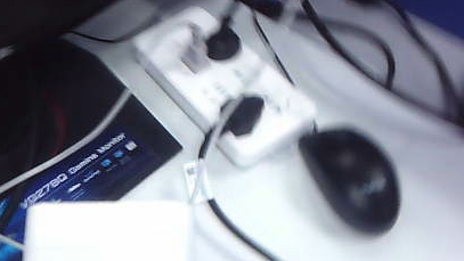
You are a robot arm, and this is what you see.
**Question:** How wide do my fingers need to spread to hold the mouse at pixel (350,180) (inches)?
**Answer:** 2.4 in

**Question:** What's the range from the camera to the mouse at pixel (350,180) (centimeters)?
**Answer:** 42.3 cm

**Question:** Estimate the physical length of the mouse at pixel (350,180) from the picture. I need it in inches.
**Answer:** 3.9 in

